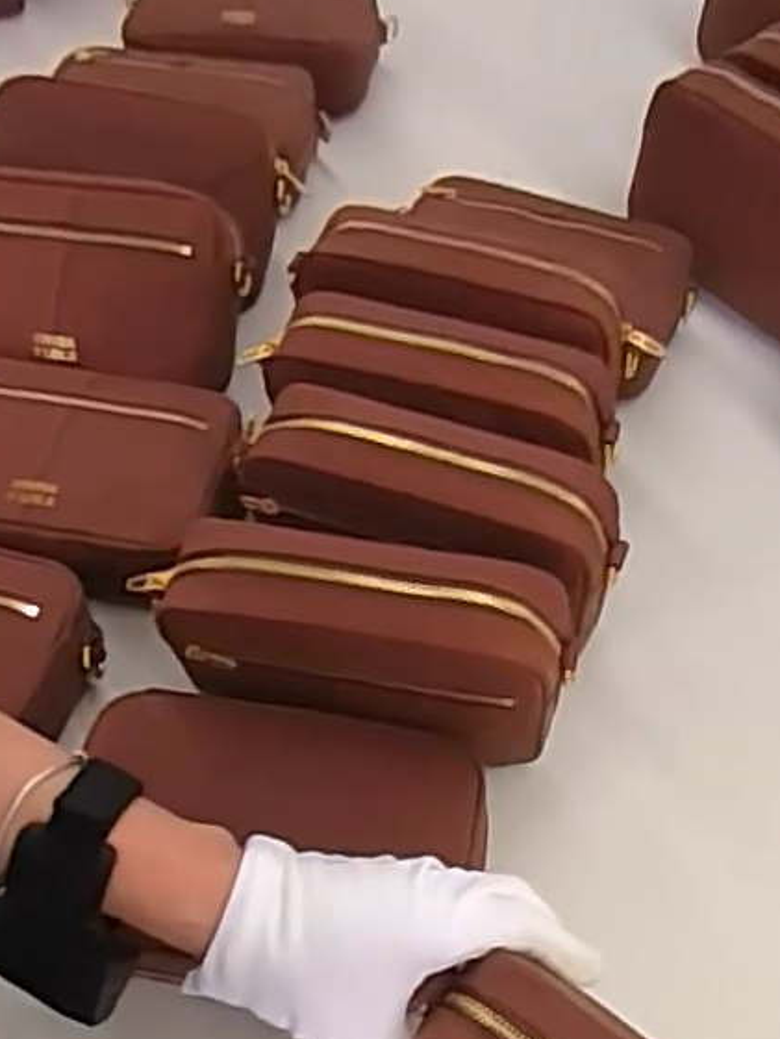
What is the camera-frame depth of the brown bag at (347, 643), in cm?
54.3
